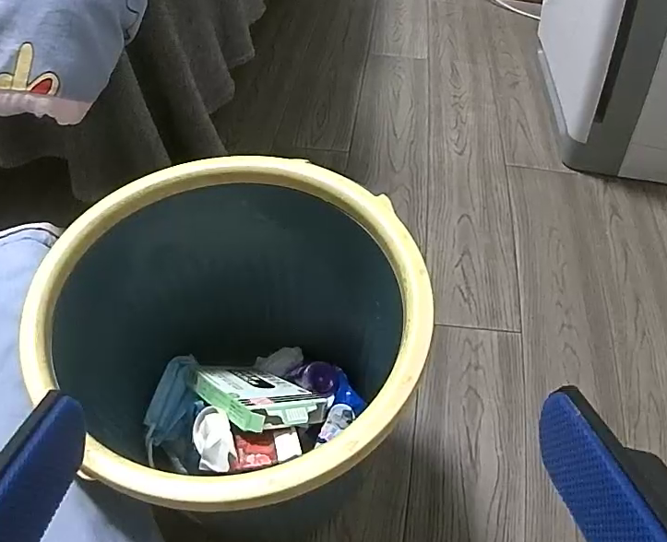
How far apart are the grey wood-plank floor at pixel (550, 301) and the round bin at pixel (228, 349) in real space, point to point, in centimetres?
38.7
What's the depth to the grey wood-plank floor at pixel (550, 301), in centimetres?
66.1
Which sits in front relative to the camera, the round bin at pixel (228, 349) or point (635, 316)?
round bin at pixel (228, 349)
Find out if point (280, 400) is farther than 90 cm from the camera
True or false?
false
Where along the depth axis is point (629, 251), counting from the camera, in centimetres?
71.4
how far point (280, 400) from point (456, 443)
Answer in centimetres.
22.2
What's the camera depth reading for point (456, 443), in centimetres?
55.0
